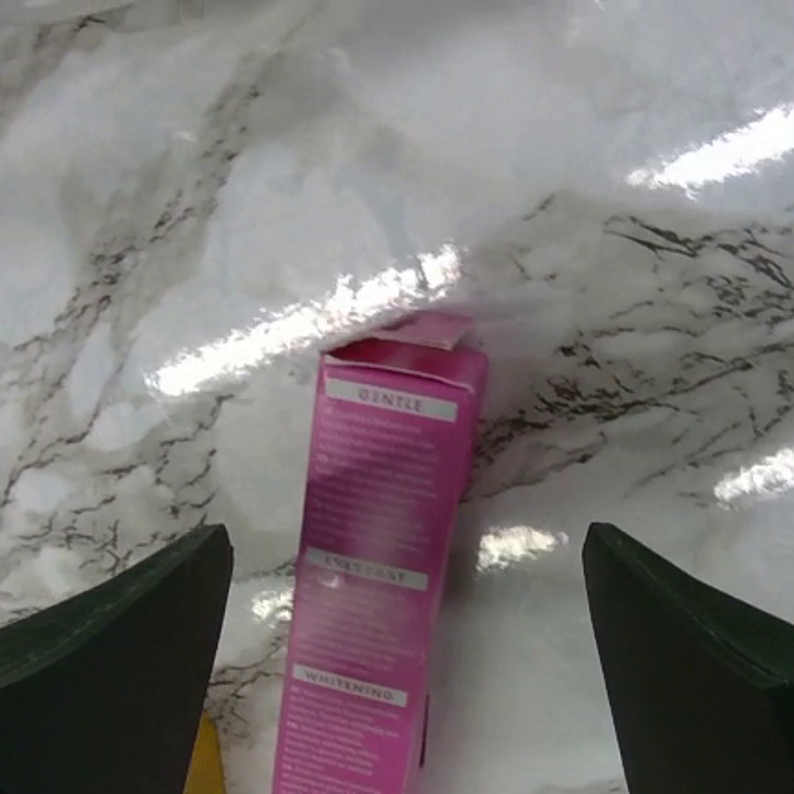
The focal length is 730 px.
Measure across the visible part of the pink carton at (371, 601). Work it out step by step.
Physical span ≈ 3.1 cm
Opposite edges: (296, 589), (436, 613)
Span in pixels = √((436 − 296)² + (613 − 589)²) = 142 px
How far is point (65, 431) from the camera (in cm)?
20.9
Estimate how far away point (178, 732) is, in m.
0.118
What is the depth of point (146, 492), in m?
0.208
